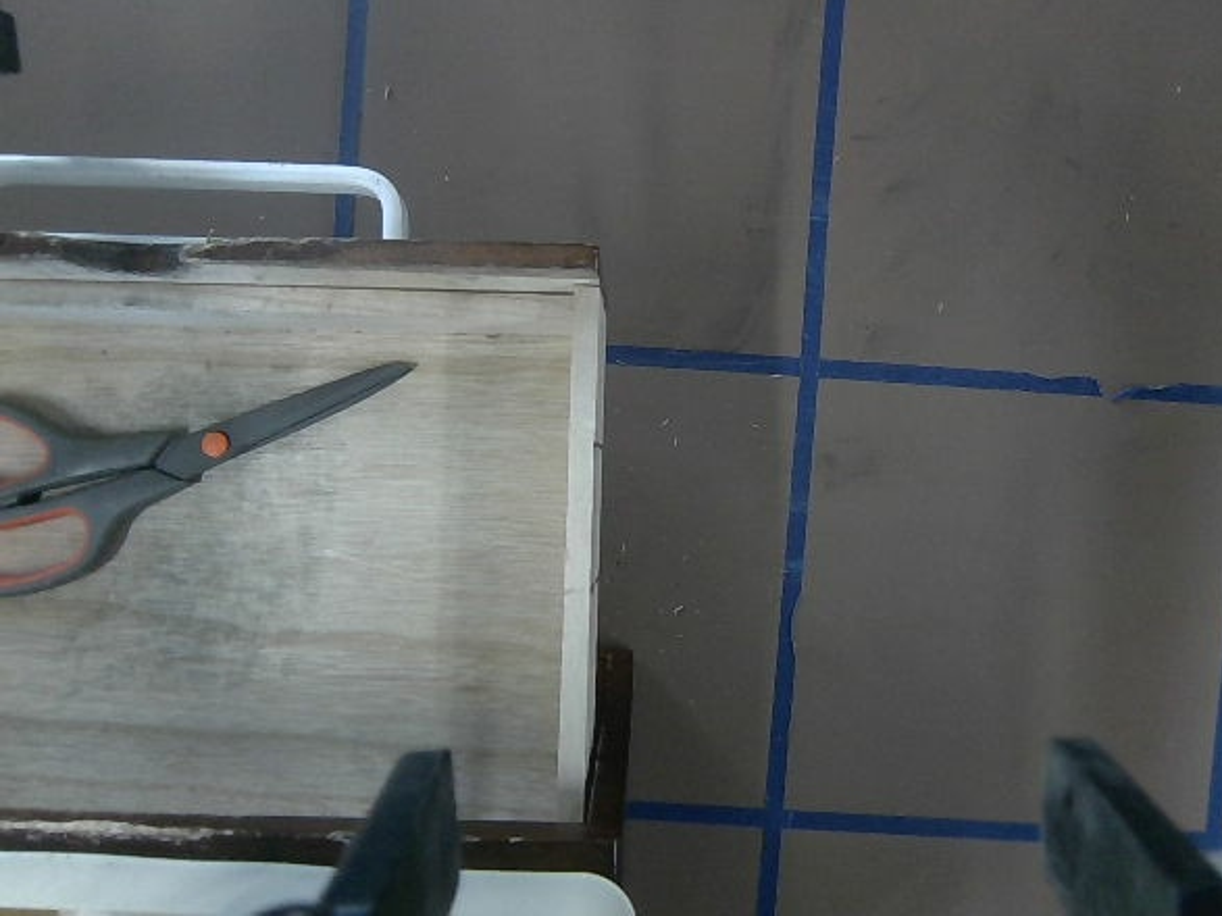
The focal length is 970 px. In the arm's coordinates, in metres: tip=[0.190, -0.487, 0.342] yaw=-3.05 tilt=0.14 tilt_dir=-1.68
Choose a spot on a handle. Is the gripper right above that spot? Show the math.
Handle: pixel (57, 540)
Going straight down, the gripper lands at: (682, 553)
Offset right in the picture ≈ -0.248 m
Offset up in the picture ≈ 0.023 m
Picture right, in the arm's axes = (cos(yaw), sin(yaw)) = (cos(-3.05), sin(-3.05)) = (-0.996, -0.091)
Picture up, in the arm's axes = (-sin(yaw), cos(yaw)) = (0.091, -0.996)
Move = offset right × picture right + offset up × picture up = -0.248 × (-0.996, -0.091) + 0.023 × (0.091, -0.996) = (0.249, 0.000) m
New position = tip + move = (0.190, -0.487) + (0.249, 0.000) = (0.439, -0.487) m
Distance to move = √(0.249² + 0.000²) = 0.249 m
Lined up (within 0.02 m)? 0.249 ≥ 0.02, so no
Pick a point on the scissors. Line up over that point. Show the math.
Scissors: pixel (105, 479)
Going straight down, the gripper lands at: (682, 553)
Offset right in the picture ≈ -0.225 m
Offset up in the picture ≈ 0.046 m
Picture right, in the arm's axes = (cos(yaw), sin(yaw)) = (cos(-3.05), sin(-3.05)) = (-0.996, -0.091)
Picture up, in the arm's axes = (-sin(yaw), cos(yaw)) = (0.091, -0.996)
Move = offset right × picture right + offset up × picture up = -0.225 × (-0.996, -0.091) + 0.046 × (0.091, -0.996) = (0.228, -0.025) m
New position = tip + move = (0.190, -0.487) + (0.228, -0.025) = (0.418, -0.512) m
Distance to move = √(0.228² + (-0.025)²) = 0.229 m
Lined up before the move (within 0.02 m)? 0.229 ≥ 0.02, so no
